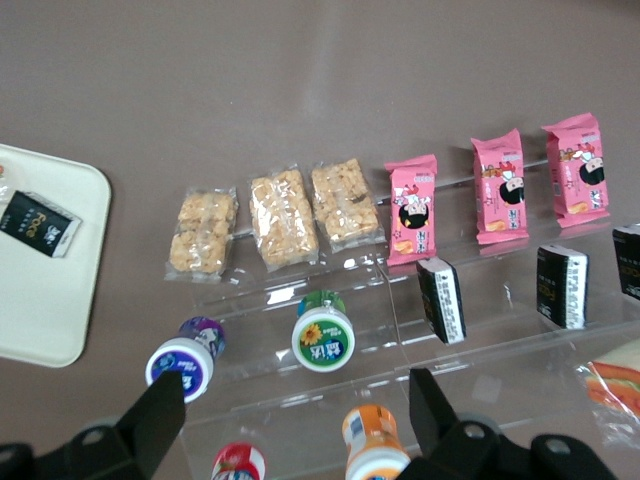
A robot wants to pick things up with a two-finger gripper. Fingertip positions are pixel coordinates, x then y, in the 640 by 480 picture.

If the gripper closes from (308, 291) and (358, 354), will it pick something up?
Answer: Yes

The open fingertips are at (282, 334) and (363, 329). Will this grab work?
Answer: Yes

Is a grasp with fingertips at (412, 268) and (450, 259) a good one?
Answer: Yes

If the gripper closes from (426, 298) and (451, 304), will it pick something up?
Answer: No

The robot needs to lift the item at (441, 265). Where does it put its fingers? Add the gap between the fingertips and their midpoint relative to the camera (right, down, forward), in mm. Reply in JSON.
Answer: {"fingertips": [[404, 303], [470, 285]], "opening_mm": 70, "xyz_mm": [115, 55, 391]}

